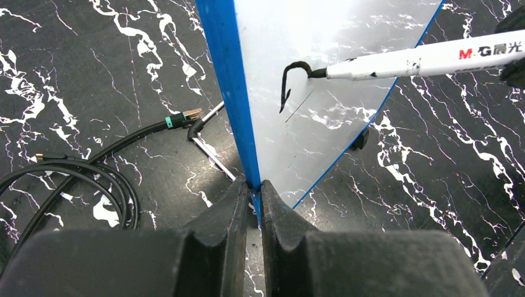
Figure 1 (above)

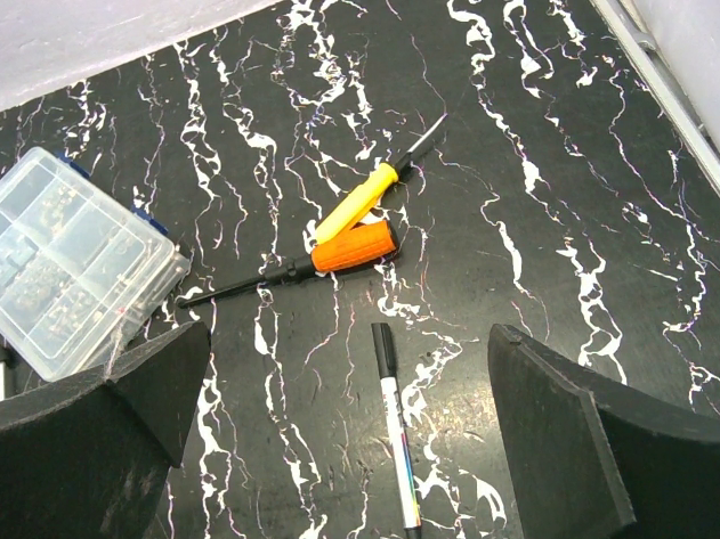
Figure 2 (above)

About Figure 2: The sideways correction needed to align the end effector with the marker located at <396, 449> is 1.0 inches right.
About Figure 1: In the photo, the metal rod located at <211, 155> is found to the left of the gripper.
